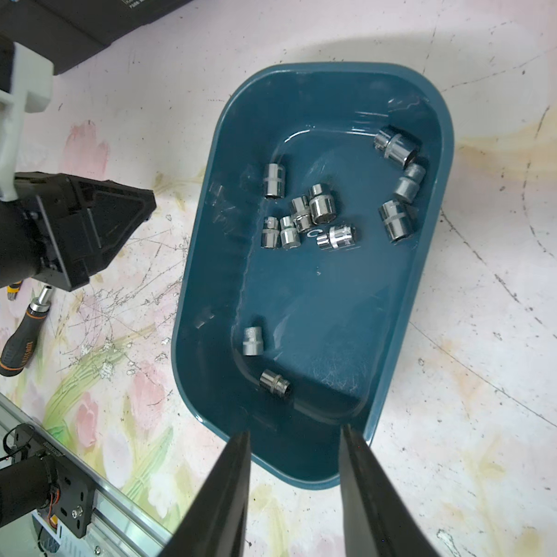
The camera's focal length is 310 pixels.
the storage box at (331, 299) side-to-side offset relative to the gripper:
32 millimetres right
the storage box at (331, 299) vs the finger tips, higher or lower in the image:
higher
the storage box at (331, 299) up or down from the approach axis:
down
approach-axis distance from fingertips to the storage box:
159 millimetres
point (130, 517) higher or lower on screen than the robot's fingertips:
lower
